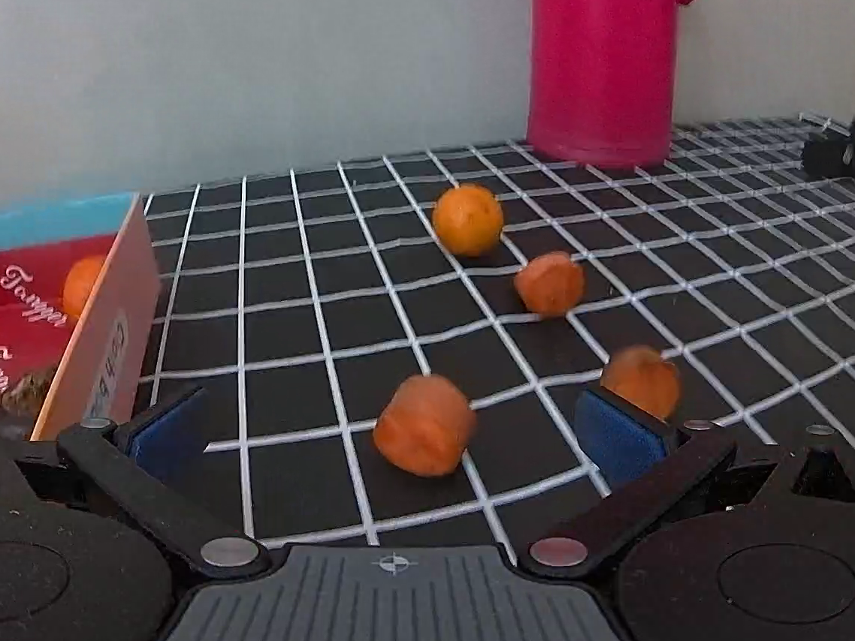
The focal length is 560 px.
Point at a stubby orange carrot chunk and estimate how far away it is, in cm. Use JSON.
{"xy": [426, 423], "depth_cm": 16.9}
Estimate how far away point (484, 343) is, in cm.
24.3
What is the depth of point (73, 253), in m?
0.269
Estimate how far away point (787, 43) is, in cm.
55.4
